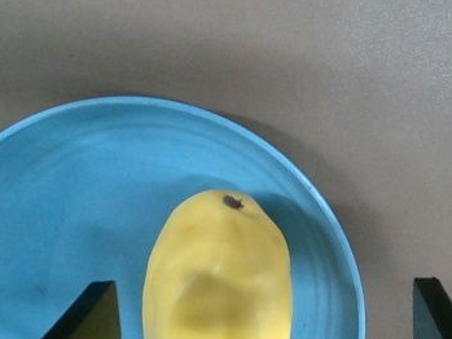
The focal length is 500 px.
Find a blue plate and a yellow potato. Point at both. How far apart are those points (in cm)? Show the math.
Blue plate: pixel (60, 206), depth ≈ 22.6 cm
Yellow potato: pixel (218, 284), depth ≈ 16.6 cm
Gap in the image plane ≈ 8.3 cm
Depth gap = 22.6 - 16.6 = 6.0 cm
Total distance = sqrt(gap in the image plane^2 + depth gap^2) = sqrt(8.3^2 + 6.0^2) = 10.2 cm
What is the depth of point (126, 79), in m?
0.23
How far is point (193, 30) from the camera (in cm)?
22.1
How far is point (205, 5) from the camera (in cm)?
22.0
